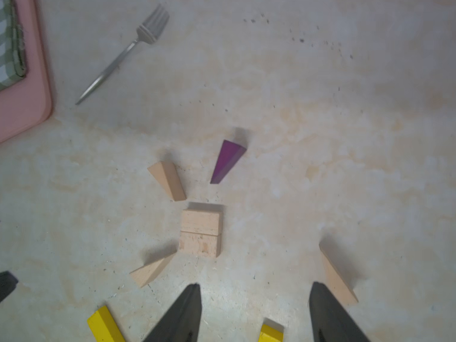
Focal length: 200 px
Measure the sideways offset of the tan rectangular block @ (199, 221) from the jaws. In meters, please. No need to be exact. left 0.08 meters
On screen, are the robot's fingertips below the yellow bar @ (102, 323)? no
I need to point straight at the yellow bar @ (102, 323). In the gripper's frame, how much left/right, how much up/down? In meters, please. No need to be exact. left 0.25 meters, then down 0.27 meters
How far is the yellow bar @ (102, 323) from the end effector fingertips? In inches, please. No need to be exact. 15 inches
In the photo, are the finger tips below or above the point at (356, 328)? above
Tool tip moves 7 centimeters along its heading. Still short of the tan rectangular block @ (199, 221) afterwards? yes
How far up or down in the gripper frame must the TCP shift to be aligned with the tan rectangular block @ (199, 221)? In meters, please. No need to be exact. down 0.10 meters
